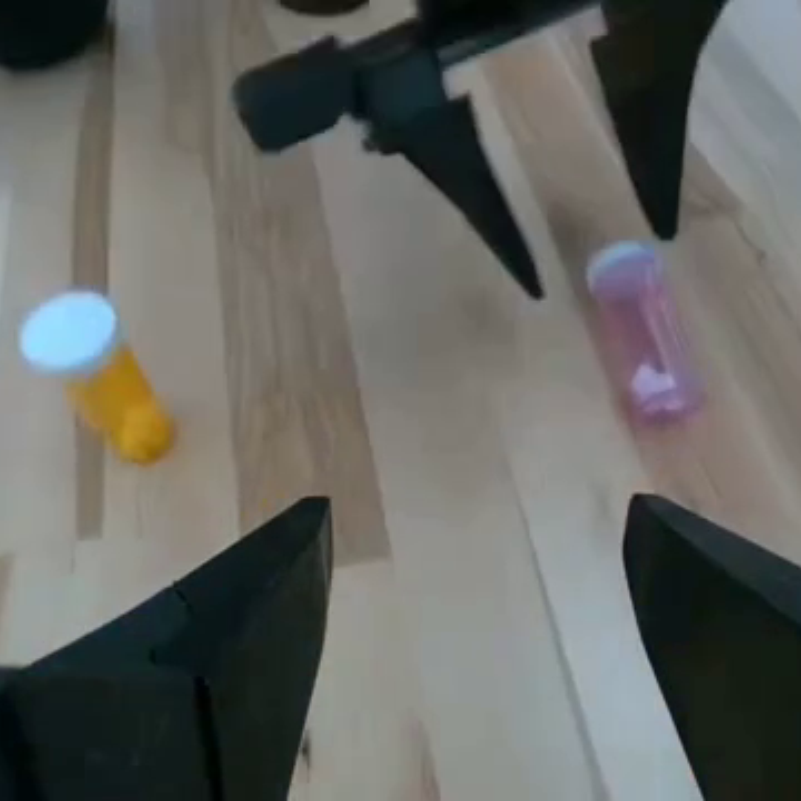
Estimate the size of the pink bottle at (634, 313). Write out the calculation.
Physical size ≈ 6.4 cm
Endpoints: (612, 245), (669, 418)
Size in the image = √((669 − 612)² + (418 − 245)²) = 182 px
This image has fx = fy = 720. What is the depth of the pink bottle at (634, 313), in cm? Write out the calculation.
Depth = focal length × physical size / size in the image = 720 × 6.4 / 182 = 25.3 cm
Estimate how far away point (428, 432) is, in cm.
24.7
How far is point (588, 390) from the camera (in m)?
0.255
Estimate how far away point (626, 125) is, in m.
0.245
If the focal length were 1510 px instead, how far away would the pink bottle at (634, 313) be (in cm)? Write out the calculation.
Depth = focal length × physical size / size in the image = 1510 × 6.4 / 182 = 53.1 cm
